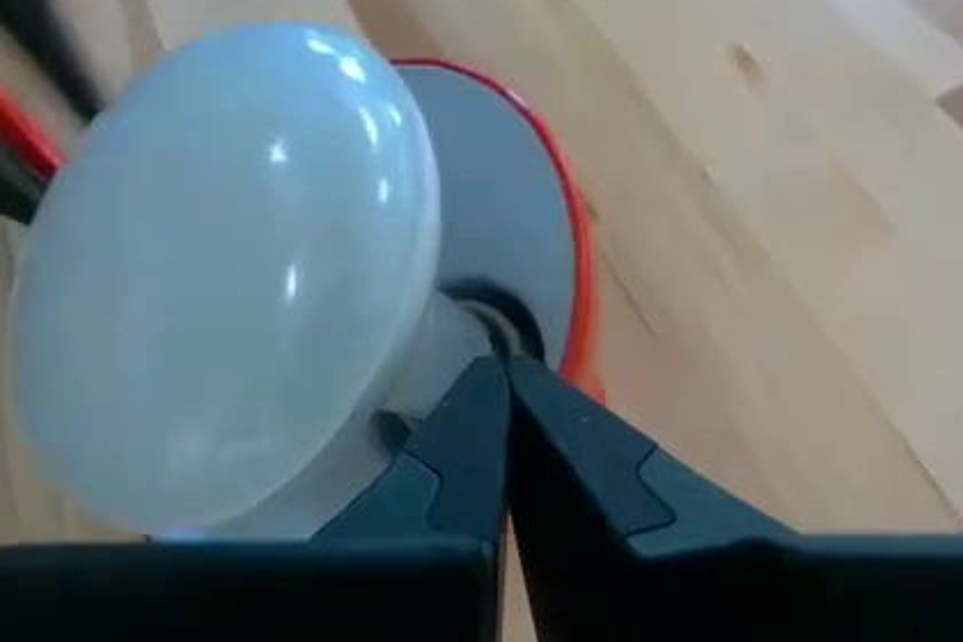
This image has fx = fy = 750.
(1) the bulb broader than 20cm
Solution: No.
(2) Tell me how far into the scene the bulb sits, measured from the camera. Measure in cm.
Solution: Roughly 12.2cm.
